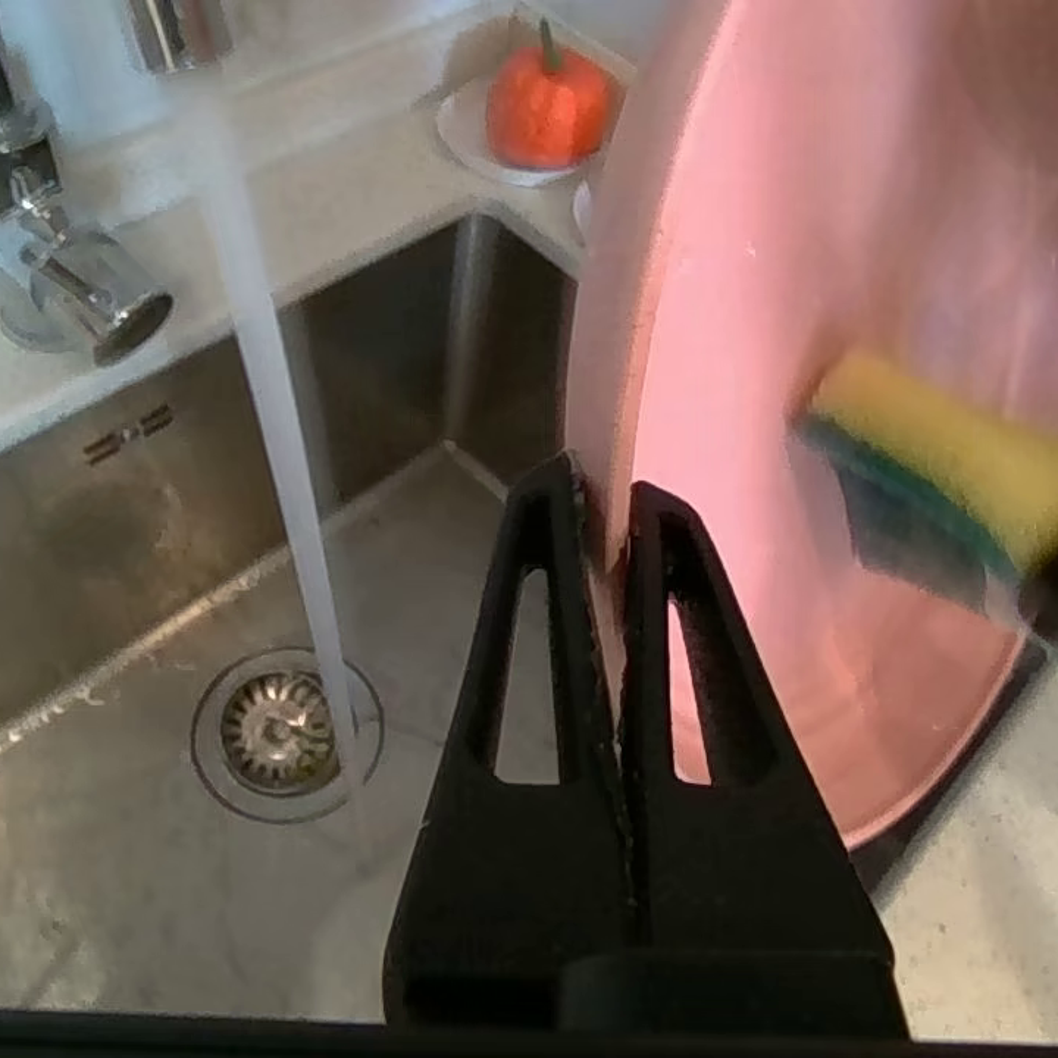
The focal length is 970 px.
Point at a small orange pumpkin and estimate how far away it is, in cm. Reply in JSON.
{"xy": [545, 115], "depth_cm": 57.1}
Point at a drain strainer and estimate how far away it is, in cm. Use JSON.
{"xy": [265, 747], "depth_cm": 62.5}
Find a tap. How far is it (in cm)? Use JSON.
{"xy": [81, 299], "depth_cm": 39.8}
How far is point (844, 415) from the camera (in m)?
0.169
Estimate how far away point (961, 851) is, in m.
0.378
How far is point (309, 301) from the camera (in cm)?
54.4
